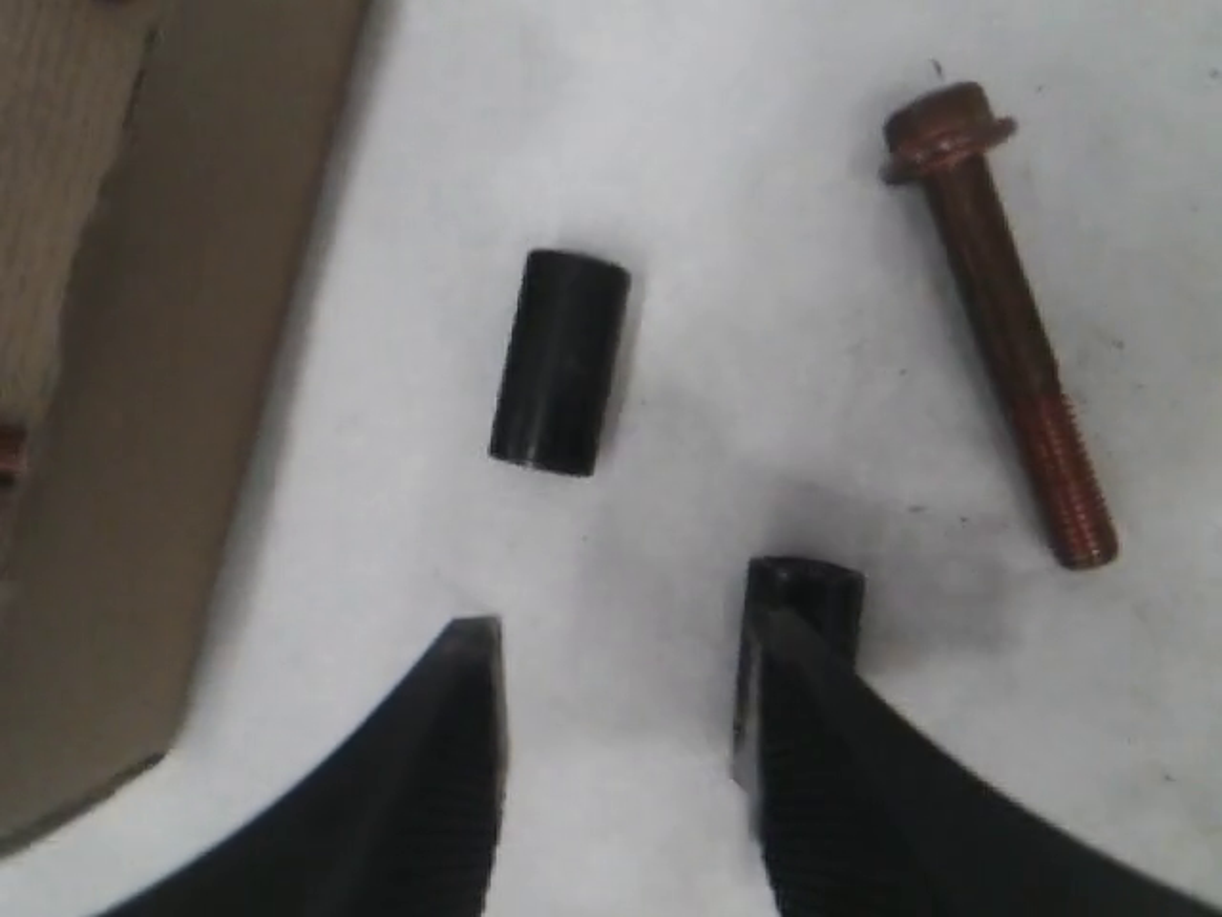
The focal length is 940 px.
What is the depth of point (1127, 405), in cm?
14.5
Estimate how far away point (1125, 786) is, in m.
0.14
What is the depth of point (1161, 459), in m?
0.14
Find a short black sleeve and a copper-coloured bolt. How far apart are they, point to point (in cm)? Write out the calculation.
Short black sleeve: pixel (558, 362), depth ≈ 14.3 cm
Copper-coloured bolt: pixel (1001, 323), depth ≈ 14.0 cm
Difference across the image ≈ 6.6 cm
Depth difference = 14.3 - 14.0 = 0.3 cm
Straight-line distance = √(difference across the image² + depth difference²) = √(6.6² + 0.3²) = 6.6 cm
